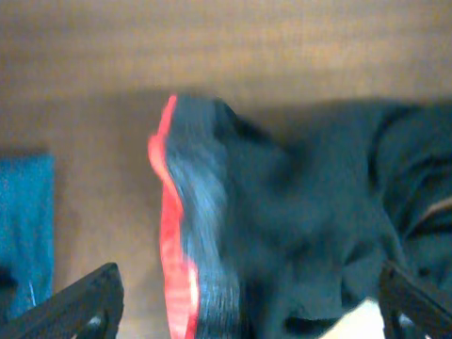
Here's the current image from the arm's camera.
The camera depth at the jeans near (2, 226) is 0.28 m.
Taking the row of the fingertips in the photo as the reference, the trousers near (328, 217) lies above it.
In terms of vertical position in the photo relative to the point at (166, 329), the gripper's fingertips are further up.
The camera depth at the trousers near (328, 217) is 0.31 m.
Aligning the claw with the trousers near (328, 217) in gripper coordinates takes 0.08 m right and 0.10 m down.
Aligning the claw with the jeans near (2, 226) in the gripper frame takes 0.23 m left and 0.10 m down.
